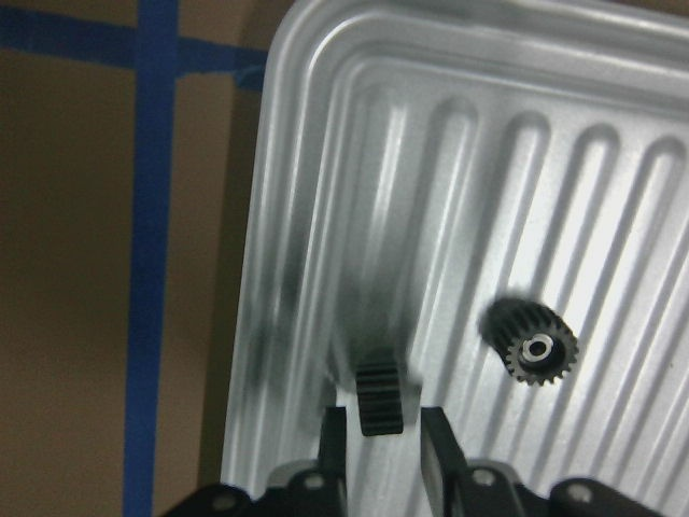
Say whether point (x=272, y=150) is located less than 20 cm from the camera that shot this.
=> yes
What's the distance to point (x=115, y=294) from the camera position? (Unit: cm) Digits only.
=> 14.6
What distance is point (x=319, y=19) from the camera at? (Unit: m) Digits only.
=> 0.120
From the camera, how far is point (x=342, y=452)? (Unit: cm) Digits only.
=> 12.8
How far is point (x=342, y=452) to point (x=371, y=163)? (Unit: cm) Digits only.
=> 7.6
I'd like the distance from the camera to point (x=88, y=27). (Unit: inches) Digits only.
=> 4.9
